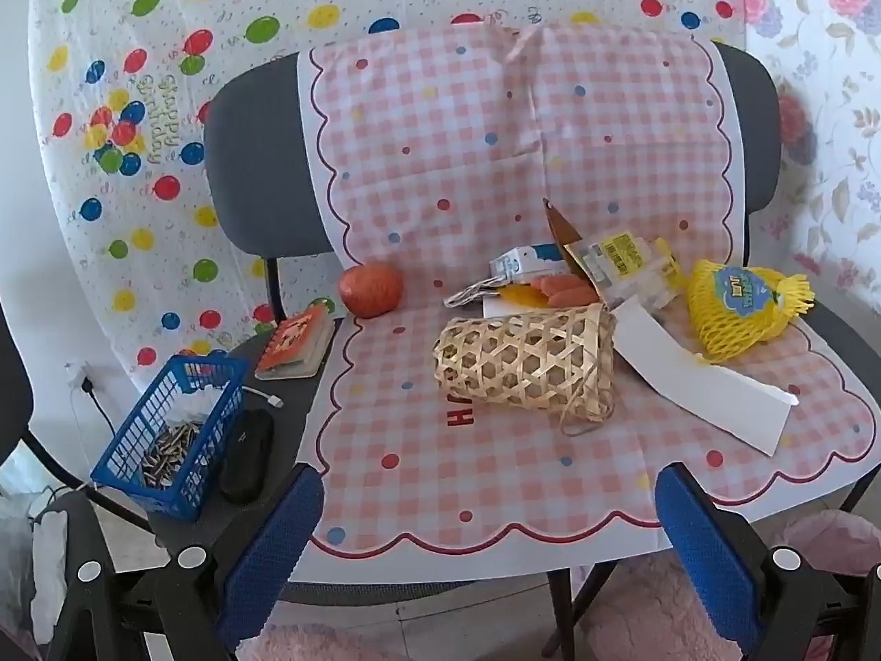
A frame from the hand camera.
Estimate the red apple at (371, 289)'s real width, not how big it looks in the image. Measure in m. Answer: 0.081 m
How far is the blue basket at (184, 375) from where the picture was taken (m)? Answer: 0.360 m
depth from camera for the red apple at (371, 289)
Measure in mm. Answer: 502 mm
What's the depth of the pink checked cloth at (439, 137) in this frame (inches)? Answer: 17.6 in
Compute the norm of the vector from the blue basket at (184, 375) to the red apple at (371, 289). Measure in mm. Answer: 247 mm
